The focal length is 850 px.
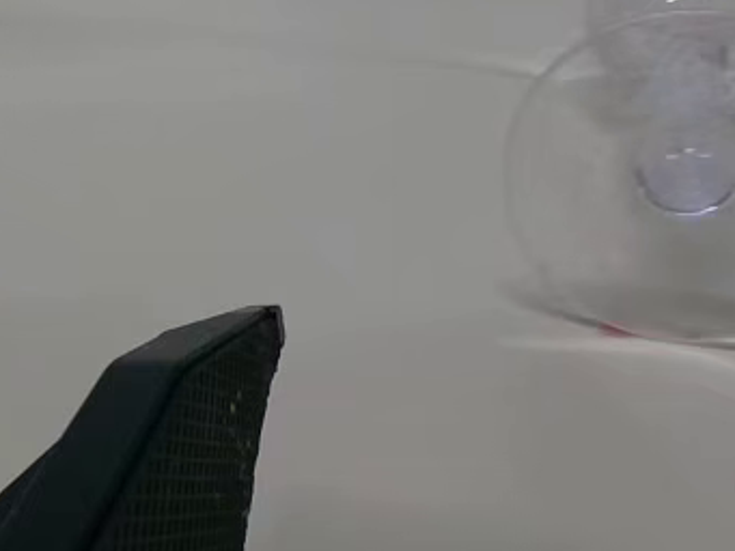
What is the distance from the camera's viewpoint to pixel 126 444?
6.9 centimetres

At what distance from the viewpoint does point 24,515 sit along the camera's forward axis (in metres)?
0.06

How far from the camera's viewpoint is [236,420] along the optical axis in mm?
89

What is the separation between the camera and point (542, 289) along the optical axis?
0.21m

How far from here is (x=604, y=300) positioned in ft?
0.67

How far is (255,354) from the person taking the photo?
96 millimetres

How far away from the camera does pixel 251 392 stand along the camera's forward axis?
0.09 m

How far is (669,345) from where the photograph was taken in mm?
191

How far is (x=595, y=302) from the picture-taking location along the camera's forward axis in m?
0.20
